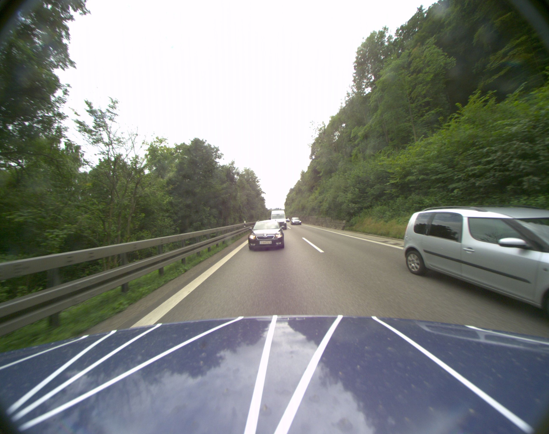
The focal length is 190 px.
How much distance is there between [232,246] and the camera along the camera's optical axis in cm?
1197

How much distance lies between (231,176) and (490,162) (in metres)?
26.3

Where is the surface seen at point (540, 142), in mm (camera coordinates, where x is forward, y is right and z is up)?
(8182, 11258, 3266)

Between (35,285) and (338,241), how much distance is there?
11.8 meters

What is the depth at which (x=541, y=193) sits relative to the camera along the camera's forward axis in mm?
7587

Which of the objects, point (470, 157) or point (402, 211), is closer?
point (470, 157)

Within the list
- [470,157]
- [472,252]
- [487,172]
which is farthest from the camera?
[470,157]

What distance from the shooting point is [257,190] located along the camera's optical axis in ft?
222

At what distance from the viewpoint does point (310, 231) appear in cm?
1960

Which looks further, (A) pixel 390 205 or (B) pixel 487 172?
(A) pixel 390 205

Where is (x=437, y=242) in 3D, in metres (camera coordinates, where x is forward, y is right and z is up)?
(4.17, 3.50, -0.52)

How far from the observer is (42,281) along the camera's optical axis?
256cm

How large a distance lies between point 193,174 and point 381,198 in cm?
1883

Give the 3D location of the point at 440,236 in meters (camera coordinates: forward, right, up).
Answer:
(5.15, 4.40, -0.47)

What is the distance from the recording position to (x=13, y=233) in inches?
322

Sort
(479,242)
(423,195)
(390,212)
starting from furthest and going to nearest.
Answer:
1. (390,212)
2. (423,195)
3. (479,242)

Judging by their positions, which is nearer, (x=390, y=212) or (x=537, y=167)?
(x=537, y=167)

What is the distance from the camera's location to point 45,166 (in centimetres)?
1021

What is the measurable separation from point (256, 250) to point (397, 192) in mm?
12994

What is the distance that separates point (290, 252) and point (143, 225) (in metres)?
11.3

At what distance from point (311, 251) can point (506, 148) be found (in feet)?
33.4

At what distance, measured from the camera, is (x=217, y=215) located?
30.1m

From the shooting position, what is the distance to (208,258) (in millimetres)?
8209
